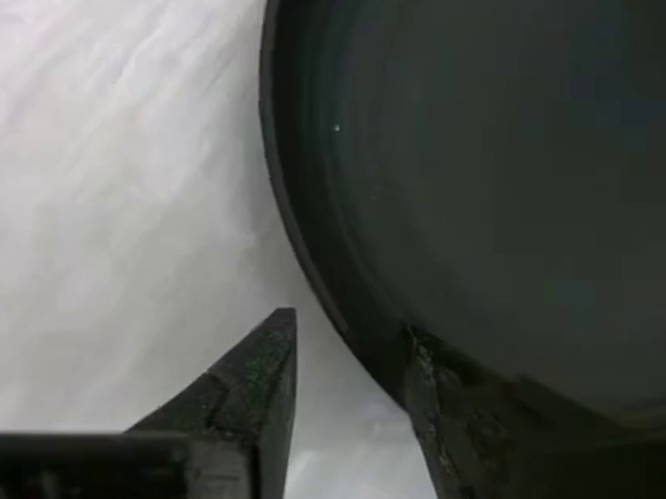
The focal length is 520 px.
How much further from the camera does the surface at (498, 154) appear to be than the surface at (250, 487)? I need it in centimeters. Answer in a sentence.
Depth difference is 8.9 cm.
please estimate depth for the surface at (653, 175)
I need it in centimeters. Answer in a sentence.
It's about 15.8 cm away.
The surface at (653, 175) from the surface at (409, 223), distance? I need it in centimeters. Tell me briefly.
Straight line: 7.7 cm.
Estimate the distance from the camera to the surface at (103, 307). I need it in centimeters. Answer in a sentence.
That's 13.4 cm.
